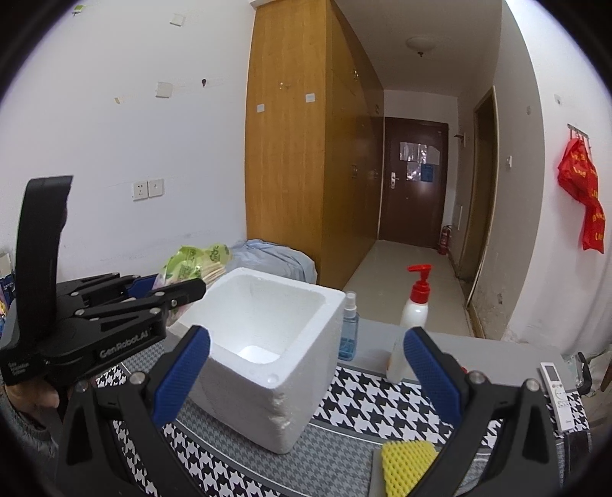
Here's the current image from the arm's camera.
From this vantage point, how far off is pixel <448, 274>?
2.50 m
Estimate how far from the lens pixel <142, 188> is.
0.88 m
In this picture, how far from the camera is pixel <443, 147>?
2.84 m
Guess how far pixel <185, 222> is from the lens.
1.17 m
